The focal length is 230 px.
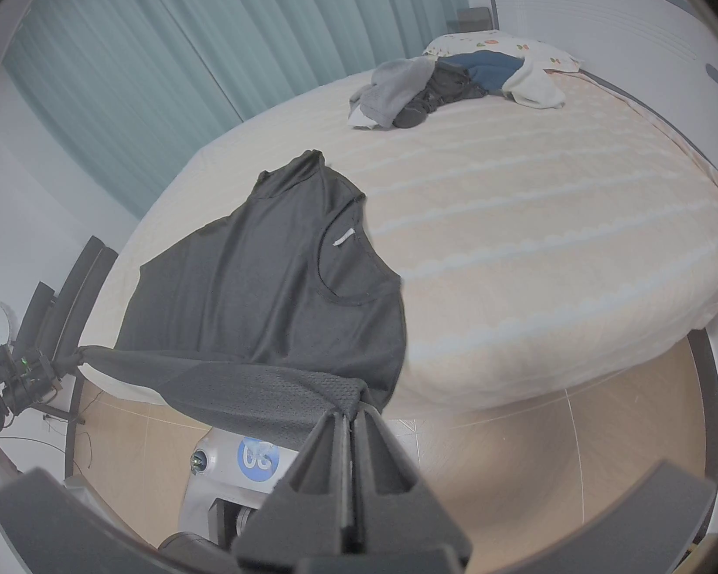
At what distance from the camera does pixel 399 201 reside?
0.941 feet

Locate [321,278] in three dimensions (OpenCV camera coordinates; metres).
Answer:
(-0.043, -0.010, 0.257)

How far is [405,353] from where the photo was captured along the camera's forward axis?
0.632 ft

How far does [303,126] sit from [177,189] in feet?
2.175

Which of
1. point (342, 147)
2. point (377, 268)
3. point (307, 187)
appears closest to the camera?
point (377, 268)

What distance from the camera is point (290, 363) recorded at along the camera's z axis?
211mm

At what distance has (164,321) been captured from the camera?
12.39 inches

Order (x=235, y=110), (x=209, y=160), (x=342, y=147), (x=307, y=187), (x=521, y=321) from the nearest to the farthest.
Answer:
(x=521, y=321)
(x=307, y=187)
(x=342, y=147)
(x=209, y=160)
(x=235, y=110)

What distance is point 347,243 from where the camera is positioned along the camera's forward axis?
0.268 m

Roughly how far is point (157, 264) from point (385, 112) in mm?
617

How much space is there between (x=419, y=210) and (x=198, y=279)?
0.368m

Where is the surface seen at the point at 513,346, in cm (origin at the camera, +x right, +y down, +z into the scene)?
(13.4, 5.1, 17.1)

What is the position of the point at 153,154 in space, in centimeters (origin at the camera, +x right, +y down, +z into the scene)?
(-171.3, -113.7, 128.9)

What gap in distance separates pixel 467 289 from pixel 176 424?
1113 mm

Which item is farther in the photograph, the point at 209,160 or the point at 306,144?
the point at 209,160

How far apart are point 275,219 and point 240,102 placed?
1.540m

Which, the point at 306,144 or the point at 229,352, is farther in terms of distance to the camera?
the point at 306,144

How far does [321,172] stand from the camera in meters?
0.353

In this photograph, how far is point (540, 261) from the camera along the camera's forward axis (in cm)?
18.9

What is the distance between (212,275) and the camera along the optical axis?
0.320 metres

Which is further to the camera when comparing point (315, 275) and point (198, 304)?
point (198, 304)

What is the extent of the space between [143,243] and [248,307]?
2.394 feet

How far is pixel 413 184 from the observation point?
0.298 meters
